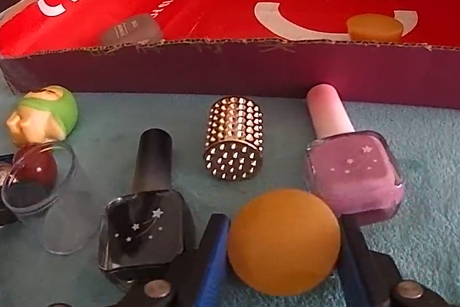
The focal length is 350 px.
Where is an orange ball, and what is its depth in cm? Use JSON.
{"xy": [285, 235], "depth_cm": 10.7}
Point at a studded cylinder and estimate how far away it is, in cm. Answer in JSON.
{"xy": [234, 148], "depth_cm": 14.1}
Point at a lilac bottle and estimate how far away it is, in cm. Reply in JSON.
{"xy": [351, 168], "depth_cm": 13.0}
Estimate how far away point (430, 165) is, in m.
0.15
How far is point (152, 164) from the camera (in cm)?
14.2
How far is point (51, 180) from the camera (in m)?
0.14
